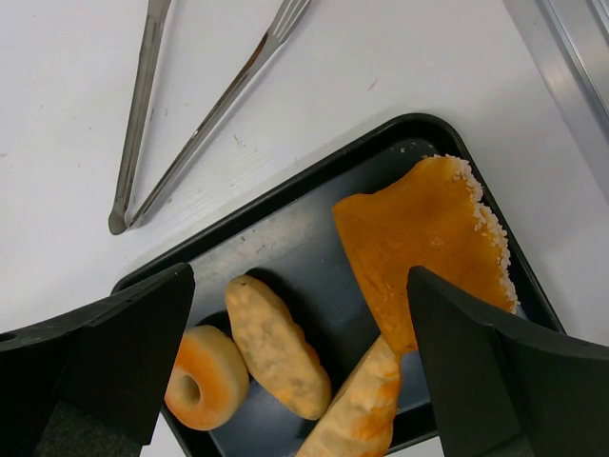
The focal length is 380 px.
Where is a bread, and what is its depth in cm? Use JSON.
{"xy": [428, 221], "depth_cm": 19.9}
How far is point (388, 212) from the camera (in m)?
0.213
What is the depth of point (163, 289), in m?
0.121
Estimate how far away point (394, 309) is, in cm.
20.1
